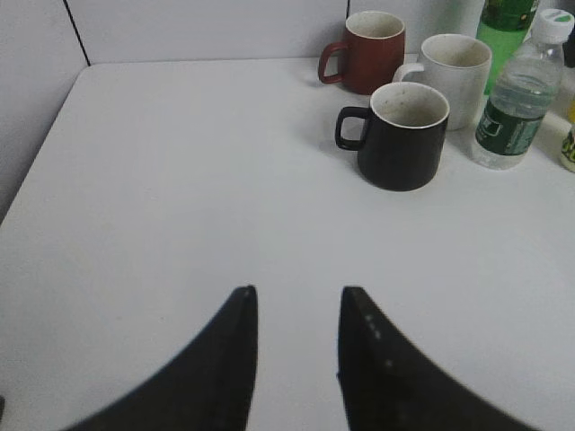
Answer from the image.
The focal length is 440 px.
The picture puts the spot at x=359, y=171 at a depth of fifty-one centimetres.
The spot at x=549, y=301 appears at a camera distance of thirty-nine centimetres.
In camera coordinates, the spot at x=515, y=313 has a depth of thirty-eight centimetres.
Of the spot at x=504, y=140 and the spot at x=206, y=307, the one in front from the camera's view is the spot at x=206, y=307.
